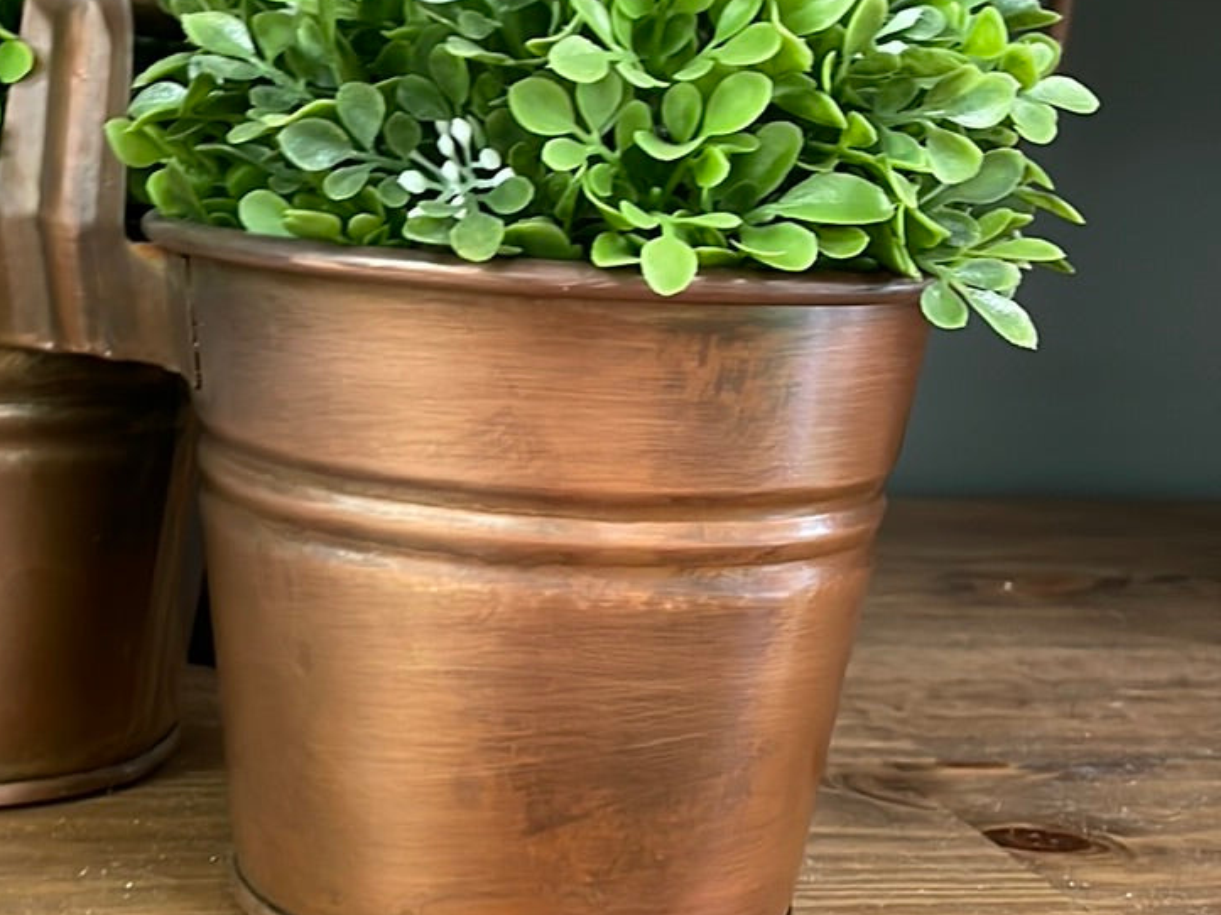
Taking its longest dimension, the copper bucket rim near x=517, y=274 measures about 4 inches.
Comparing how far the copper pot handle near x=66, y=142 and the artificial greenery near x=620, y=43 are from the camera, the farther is the copper pot handle.
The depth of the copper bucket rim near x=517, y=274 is 17 inches.
